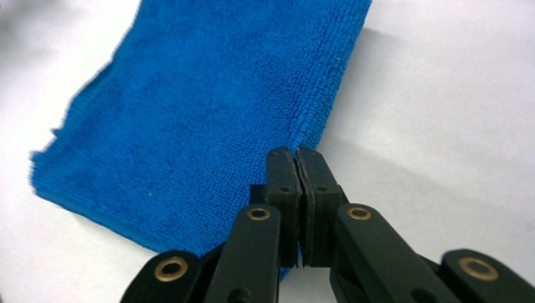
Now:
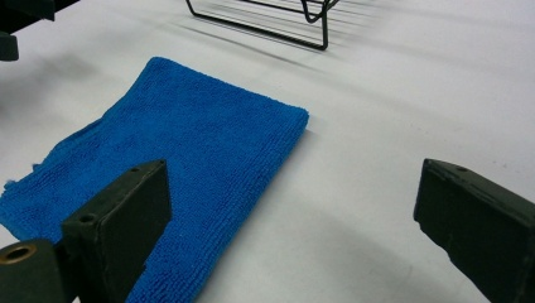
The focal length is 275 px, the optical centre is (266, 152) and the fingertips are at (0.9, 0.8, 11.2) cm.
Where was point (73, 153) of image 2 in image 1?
[95, 106]
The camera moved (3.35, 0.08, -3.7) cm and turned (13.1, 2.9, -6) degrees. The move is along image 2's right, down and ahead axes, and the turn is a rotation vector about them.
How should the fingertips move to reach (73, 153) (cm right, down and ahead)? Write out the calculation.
In image 1: (95, 106)
Lens distortion: small
Corrected for the turn = (95, 106) rotated by (-13.1, -2.9, 6) degrees = (81, 150)
Parallax in x = 81 - 73 = 8 px, too small to triangulate
Estimated depth ≈ 20.3 cm
Right of the camera ≈ -14.4 cm
Down from the camera ≈ 0.1 cm
From the fingertips = (right, down, depth) - fingertips = (-14.4, 0.1, 20.3) - (0.9, 0.8, 11.2) = (-15.3, -0.7, 9.1) cm
Is that point where the fingertips would close? no
